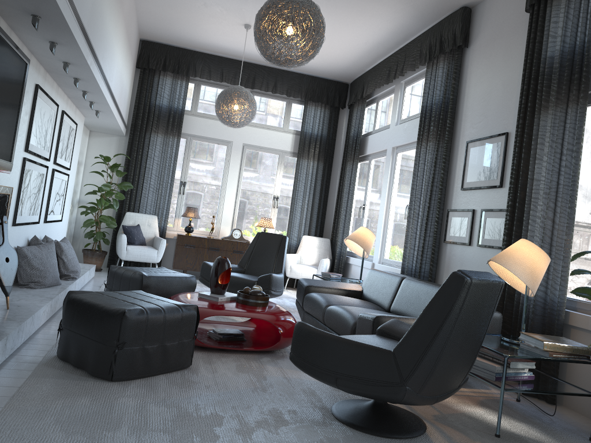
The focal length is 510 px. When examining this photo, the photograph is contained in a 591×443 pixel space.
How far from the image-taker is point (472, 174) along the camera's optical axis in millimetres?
4633

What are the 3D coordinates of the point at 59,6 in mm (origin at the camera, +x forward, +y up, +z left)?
(2692, 1027, 1241)

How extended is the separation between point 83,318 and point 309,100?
5781 millimetres

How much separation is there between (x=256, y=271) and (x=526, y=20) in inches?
137

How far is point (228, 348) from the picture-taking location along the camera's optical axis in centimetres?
341

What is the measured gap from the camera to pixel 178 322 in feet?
9.43

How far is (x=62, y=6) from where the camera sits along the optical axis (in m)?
2.74

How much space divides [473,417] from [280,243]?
307 cm

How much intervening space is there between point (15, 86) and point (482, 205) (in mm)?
3652

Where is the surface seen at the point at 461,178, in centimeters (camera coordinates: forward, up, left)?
(483, 21, -157)

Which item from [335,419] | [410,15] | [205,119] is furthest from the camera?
[205,119]

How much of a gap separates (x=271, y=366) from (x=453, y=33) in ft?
12.3

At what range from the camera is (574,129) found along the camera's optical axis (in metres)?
3.43

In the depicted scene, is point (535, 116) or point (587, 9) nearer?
point (587, 9)

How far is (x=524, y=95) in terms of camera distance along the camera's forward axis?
3.93 m

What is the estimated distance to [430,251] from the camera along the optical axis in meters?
5.06

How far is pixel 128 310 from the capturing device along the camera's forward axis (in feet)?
8.64

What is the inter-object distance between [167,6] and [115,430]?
17.1 feet

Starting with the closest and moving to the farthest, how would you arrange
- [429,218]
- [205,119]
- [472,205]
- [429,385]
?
[429,385], [472,205], [429,218], [205,119]

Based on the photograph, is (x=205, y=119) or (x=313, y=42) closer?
(x=313, y=42)

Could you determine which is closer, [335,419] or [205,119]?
[335,419]

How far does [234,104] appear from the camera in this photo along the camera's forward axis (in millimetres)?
6016

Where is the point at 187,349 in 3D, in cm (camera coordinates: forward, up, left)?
(296, -86, 62)
